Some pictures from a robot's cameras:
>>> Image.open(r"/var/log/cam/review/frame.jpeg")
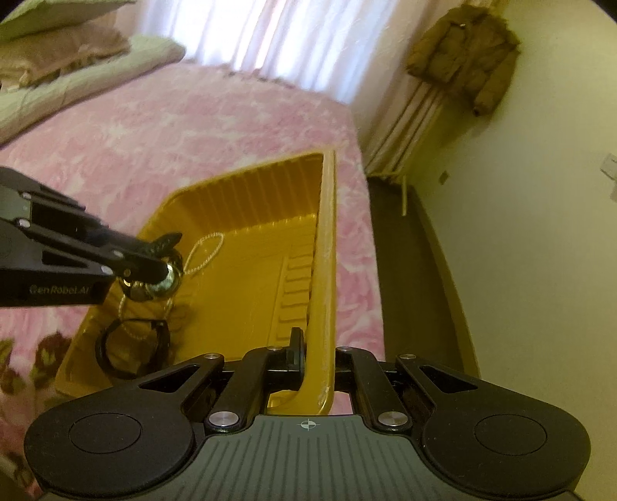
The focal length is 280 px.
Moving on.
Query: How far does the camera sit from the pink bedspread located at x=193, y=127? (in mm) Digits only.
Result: 567
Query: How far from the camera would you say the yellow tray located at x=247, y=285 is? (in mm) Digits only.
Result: 231
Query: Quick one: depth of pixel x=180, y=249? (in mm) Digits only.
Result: 301
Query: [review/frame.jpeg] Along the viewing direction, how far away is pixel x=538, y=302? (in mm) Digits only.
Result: 817
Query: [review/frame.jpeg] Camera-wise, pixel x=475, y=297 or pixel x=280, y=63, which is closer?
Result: pixel x=475, y=297
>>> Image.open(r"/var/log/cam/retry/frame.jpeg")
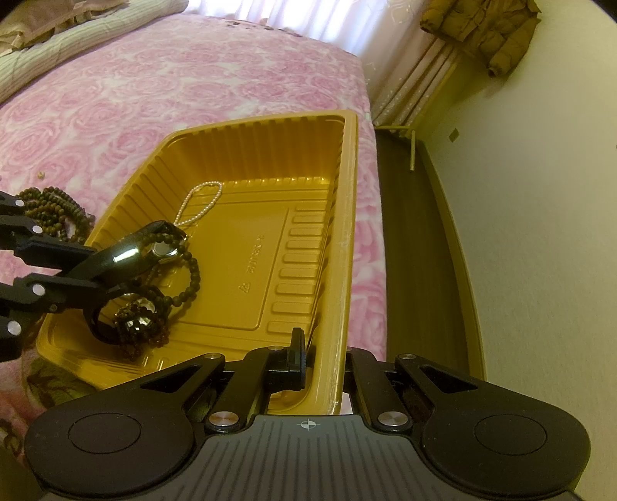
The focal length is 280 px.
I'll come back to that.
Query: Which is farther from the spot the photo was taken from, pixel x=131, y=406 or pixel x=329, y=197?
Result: pixel x=329, y=197
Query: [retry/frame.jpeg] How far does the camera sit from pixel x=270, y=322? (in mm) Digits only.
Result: 189
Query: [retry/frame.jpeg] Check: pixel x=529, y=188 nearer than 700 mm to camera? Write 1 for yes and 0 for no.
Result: 0
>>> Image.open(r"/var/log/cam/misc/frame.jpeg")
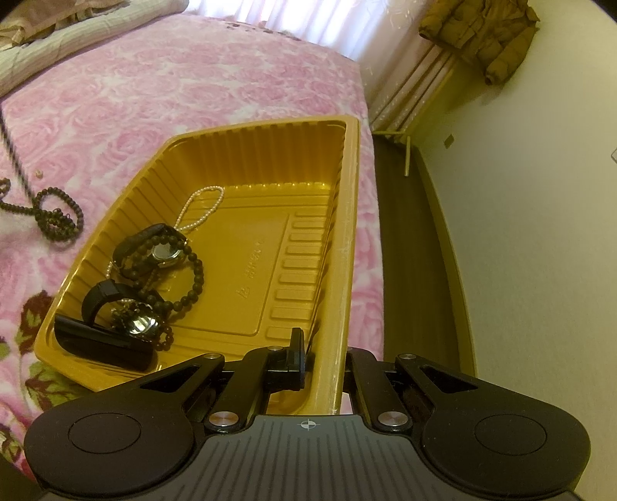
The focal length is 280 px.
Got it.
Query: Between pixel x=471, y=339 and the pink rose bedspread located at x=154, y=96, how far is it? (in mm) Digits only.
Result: 1327
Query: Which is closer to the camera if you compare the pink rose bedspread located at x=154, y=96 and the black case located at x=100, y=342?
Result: black case
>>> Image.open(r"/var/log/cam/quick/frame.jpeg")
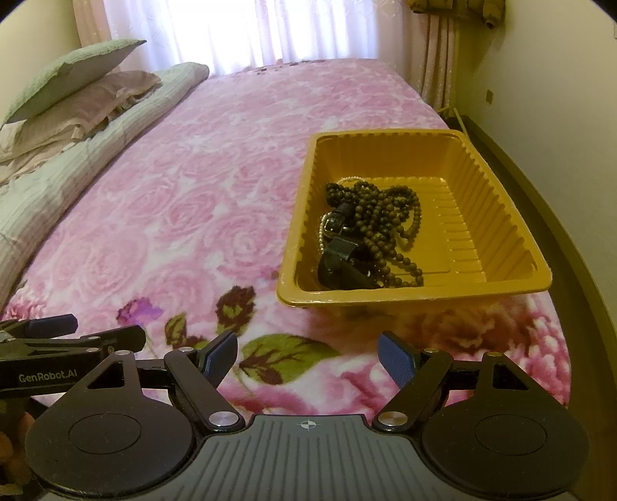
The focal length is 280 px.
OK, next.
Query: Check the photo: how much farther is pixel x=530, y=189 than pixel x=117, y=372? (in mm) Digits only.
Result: 1074
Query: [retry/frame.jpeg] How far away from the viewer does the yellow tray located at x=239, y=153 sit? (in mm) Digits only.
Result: 275
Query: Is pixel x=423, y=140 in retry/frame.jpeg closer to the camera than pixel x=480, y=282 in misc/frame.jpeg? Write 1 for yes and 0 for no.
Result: 0
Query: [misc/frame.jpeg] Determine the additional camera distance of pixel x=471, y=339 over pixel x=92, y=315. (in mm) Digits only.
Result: 907
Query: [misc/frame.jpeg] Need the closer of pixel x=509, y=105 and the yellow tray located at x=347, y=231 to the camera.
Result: yellow tray located at x=347, y=231
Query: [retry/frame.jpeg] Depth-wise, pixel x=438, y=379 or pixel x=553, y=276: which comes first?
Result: pixel x=438, y=379
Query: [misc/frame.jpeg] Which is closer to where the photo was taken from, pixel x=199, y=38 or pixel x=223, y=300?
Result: pixel x=223, y=300
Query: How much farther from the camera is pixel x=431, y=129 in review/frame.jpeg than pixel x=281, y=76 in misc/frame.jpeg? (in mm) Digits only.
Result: 1019
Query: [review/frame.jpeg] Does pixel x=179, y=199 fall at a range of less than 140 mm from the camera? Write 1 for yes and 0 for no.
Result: 0
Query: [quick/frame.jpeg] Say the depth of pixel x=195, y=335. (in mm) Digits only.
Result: 242
